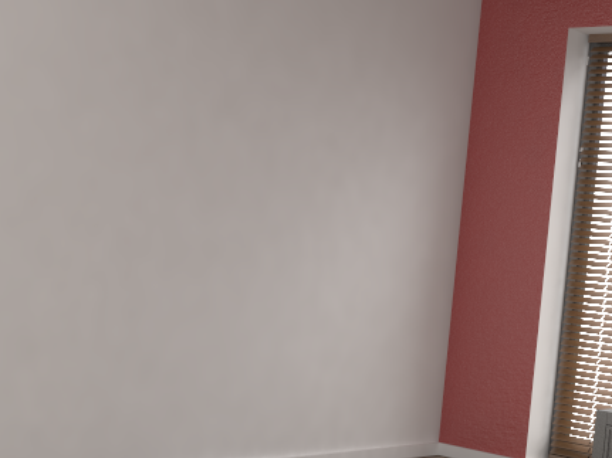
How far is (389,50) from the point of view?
573 centimetres

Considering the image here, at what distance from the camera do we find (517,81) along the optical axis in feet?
19.9

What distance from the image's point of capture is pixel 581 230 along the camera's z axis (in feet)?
19.8

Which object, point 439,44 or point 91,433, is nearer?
point 91,433

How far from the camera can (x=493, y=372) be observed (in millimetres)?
6046

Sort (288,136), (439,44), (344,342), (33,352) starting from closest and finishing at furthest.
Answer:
(33,352), (288,136), (344,342), (439,44)

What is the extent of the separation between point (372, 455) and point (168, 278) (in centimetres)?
156

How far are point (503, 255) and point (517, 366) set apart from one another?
54 cm

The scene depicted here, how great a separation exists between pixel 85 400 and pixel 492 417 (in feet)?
7.47

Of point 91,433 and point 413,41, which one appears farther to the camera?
point 413,41

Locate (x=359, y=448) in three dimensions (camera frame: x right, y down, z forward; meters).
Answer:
(0.25, 1.01, 5.75)

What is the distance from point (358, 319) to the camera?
568 cm

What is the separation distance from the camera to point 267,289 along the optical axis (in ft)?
17.1

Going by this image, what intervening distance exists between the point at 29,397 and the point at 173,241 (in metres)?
0.84

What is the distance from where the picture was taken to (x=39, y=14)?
429 cm

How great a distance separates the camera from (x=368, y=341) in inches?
226

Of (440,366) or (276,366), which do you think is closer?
(276,366)

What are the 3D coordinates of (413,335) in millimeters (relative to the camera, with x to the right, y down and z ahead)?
(517, 510, 6011)

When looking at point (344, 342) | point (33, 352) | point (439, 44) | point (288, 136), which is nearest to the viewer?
point (33, 352)

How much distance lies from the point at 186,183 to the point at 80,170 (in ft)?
1.69

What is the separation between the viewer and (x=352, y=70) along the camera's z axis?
5543mm

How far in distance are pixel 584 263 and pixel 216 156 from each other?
2.01 meters

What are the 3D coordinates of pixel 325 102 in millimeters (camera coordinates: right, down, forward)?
(85, -540, 5422)
